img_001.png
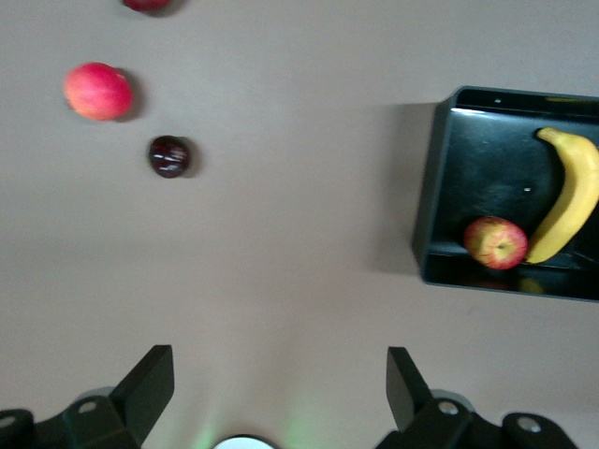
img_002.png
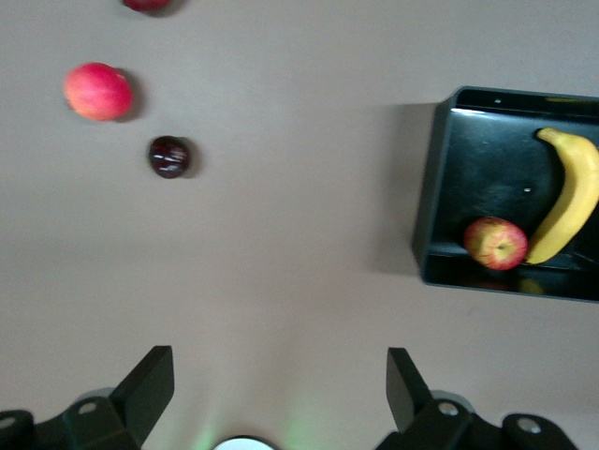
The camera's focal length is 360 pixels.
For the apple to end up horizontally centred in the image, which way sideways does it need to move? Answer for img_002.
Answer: left
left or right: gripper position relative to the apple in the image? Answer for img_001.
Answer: left
